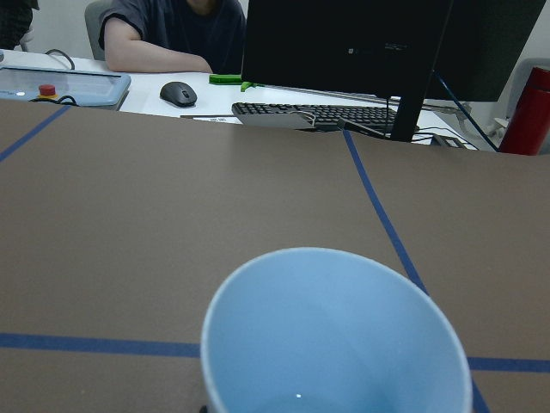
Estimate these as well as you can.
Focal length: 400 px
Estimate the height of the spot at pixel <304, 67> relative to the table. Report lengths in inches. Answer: About 2.5 in
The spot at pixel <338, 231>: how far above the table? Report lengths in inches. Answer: About 0.0 in
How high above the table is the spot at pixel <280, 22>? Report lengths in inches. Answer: About 5.0 in
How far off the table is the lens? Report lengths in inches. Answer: About 8.1 in
